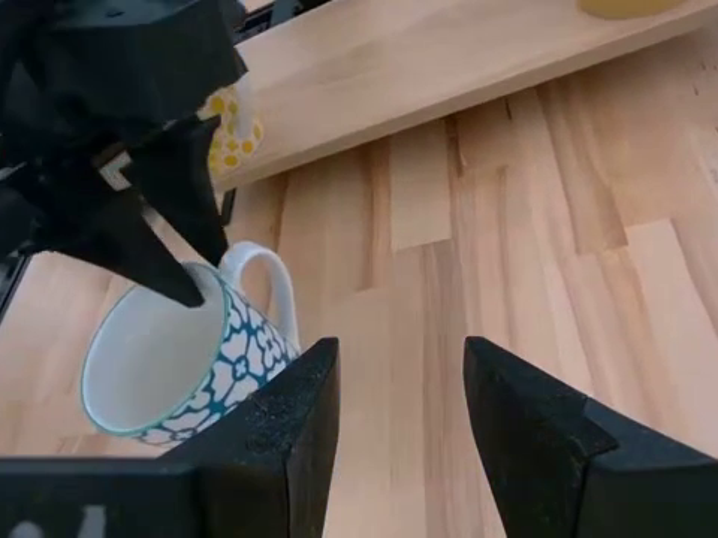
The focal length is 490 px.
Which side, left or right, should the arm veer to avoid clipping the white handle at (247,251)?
Right
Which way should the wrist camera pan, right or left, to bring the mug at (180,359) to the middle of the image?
Left
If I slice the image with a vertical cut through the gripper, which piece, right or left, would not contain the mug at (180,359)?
Right
